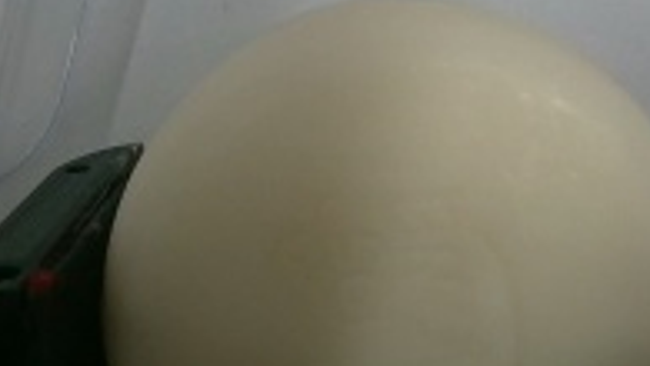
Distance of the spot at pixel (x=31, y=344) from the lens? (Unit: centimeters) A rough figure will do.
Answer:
roughly 7 cm
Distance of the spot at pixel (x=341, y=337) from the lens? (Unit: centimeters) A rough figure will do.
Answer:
roughly 7 cm
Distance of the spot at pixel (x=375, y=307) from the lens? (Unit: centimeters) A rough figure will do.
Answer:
roughly 7 cm
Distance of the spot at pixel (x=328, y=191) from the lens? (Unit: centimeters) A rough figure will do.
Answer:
roughly 7 cm
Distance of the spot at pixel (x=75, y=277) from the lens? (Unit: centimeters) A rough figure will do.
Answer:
roughly 7 cm
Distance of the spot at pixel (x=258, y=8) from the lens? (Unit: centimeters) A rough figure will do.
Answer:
roughly 10 cm
